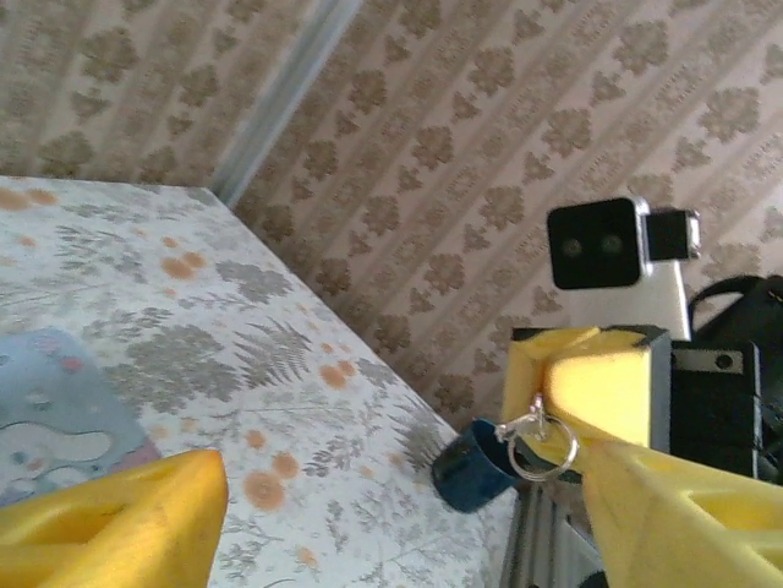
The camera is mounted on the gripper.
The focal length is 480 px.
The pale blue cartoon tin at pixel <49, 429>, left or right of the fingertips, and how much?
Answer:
Roughly 203 millimeters left for the pale blue cartoon tin at pixel <49, 429>.
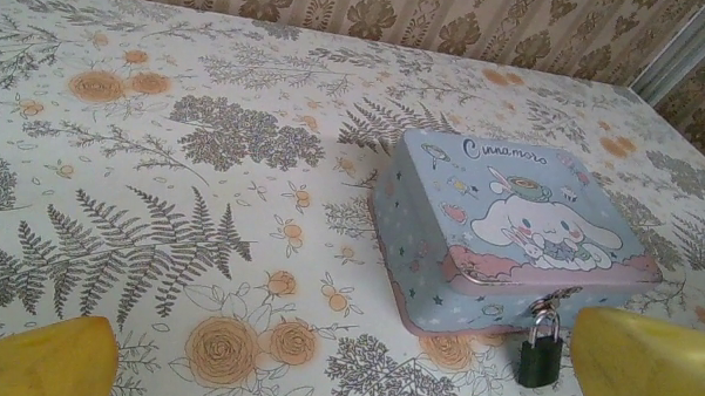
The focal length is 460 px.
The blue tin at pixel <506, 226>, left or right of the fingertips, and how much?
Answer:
Roughly 109 millimeters right for the blue tin at pixel <506, 226>.
